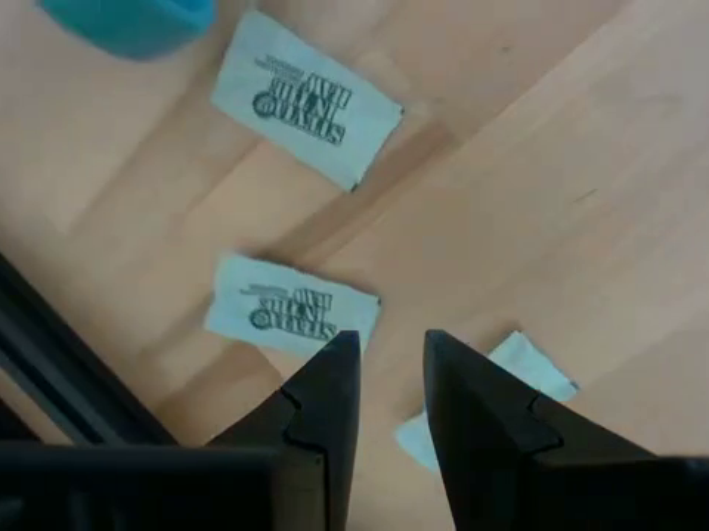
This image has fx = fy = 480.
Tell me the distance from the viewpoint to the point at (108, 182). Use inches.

~6.7 in.

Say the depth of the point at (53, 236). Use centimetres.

~17.5 cm.

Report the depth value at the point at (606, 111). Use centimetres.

~15.1 cm.

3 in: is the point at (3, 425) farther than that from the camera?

Yes.

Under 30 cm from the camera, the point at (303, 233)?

Yes.

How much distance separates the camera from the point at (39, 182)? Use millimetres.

~172 mm.

